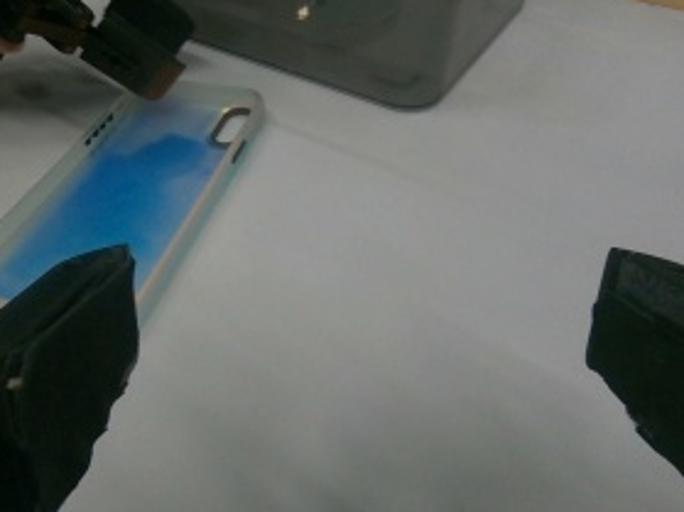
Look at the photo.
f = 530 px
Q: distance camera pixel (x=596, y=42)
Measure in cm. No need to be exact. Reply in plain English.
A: The estimated depth of pixel (x=596, y=42) from the camera is 32cm.
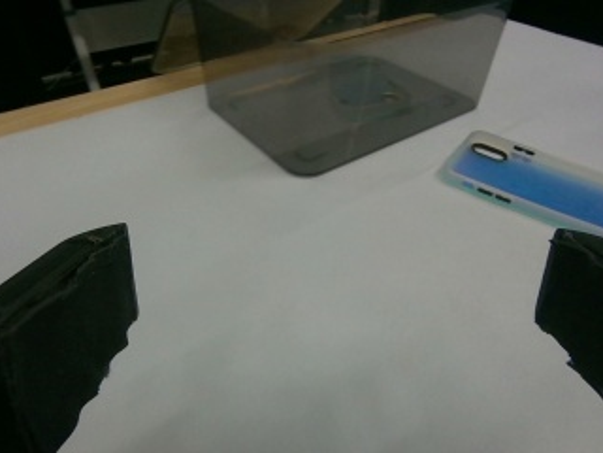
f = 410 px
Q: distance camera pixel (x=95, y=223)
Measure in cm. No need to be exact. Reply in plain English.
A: The estimated depth of pixel (x=95, y=223) from the camera is 27cm.
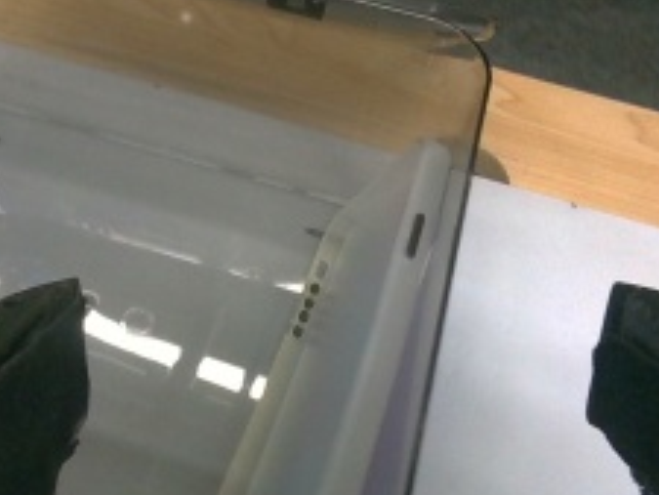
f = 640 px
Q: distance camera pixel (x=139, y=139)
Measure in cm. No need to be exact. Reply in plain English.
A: The estimated depth of pixel (x=139, y=139) from the camera is 28cm.
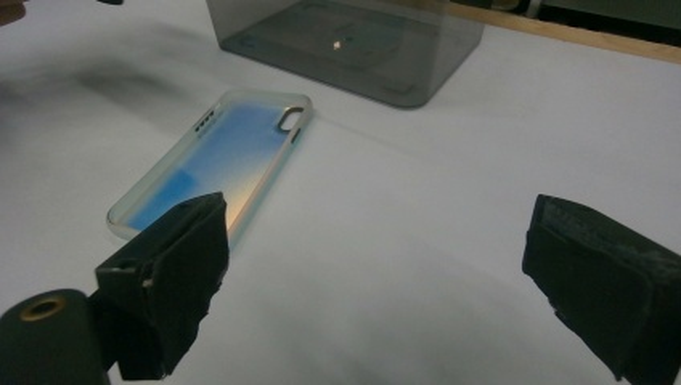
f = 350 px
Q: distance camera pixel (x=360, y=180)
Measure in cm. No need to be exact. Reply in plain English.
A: The estimated depth of pixel (x=360, y=180) from the camera is 22cm.
